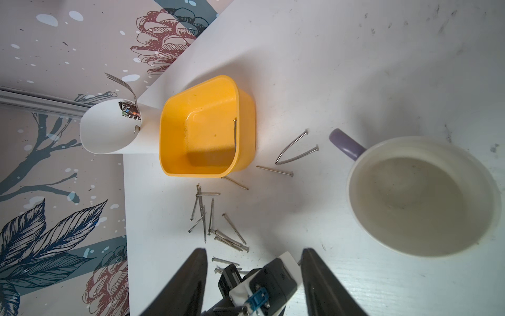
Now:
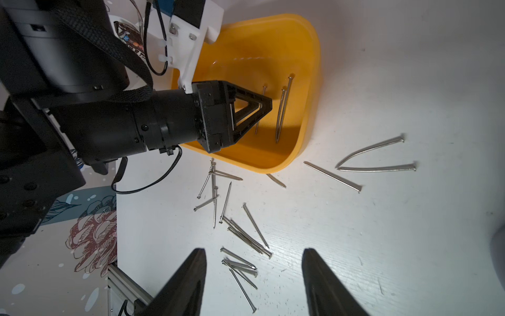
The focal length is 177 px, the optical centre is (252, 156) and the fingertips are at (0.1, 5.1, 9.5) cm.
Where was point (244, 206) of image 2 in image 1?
[224, 215]
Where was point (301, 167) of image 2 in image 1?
[256, 171]
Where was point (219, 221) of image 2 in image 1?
[208, 234]
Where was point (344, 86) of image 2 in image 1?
[269, 108]
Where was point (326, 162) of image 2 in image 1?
[269, 162]
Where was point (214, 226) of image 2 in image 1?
[205, 241]
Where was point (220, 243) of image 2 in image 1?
[211, 254]
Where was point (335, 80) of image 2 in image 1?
[263, 106]
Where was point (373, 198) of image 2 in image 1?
[301, 177]
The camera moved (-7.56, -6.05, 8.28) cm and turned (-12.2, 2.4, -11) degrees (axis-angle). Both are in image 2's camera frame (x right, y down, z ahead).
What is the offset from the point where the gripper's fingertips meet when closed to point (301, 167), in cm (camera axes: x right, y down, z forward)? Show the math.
Same point in image 1: (256, 171)
Lens distortion: small
With the camera's turn undone = (256, 171) rotated by (12.2, -2.4, 11) degrees = (249, 133)
Disparity in x = 249 - 301 = -52 px
Pixels from centre = 249 - 252 = -3 px
Depth = (focal length · move right - pixels from centre · move ahead) / disparity = (177 · (-7.56) - (-3) · 8.28) / (-52) = (-1338.12 - (-24.84)) / (-52) = -1313.28 / (-52) = 25.3 cm
Right of the camera = (x - centre x) · depth / focal length = (301 - 252) · 25.3 / 177 = 7.0 cm
Down from the camera = (y - centre y) · depth / focal length = (167 - 156) · 25.3 / 177 = 1.6 cm
Offset = (right, down, depth) - fingertips = (7.0, 1.6, 25.3) - (0.1, 5.1, 9.5) = (6.9, -3.5, 15.8) cm
Would closing now pinch that exact spot? no
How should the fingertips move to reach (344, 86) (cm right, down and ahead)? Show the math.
Same point in image 1: (269, 108)
Lens distortion: small
With the camera's turn undone = (269, 108) rotated by (12.2, -2.4, 11) degrees = (276, 69)
Disparity in x = 276 - 344 = -68 px
Pixels from centre = 276 - 252 = 24 px
Depth = (focal length · move right - pixels from centre · move ahead) / disparity = (177 · (-7.56) - 24 · 8.28) / (-68) = (-1338.12 - 198.72) / (-68) = -1536.84 / (-68) = 22.6 cm
Right of the camera ≈ 11.7 cm
Down from the camera ≈ -8.3 cm
Offset = (right, down, depth) - fingertips = (11.7, -8.3, 22.6) - (0.1, 5.1, 9.5) = (11.6, -13.4, 13.1) cm
Would closing now pinch that exact spot? no
